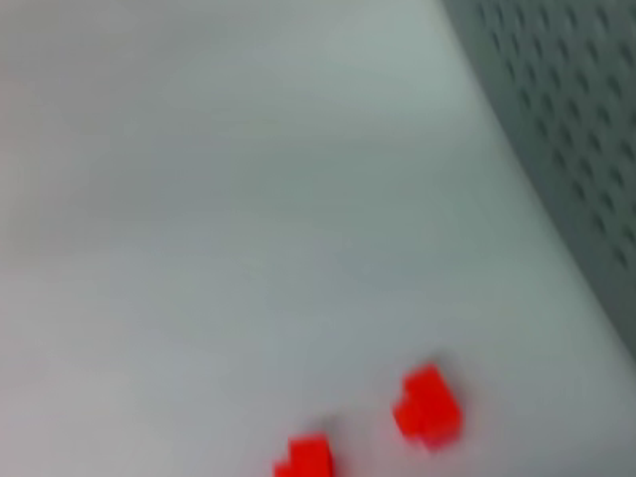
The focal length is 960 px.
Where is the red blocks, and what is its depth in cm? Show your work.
Position in the image: (428, 404)
Endpoints: (408, 374), (444, 446)
Size in pixels = √((444 - 408)² + (446 - 374)²) = 80 px
Actual size ≈ 2.1 cm
Distance from the camera = focal length · actual size / size in pixels = 960 · 2.1 / 80 = 25.2 cm
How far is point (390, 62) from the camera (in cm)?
31.3
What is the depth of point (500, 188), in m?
0.291
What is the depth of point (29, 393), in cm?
25.4
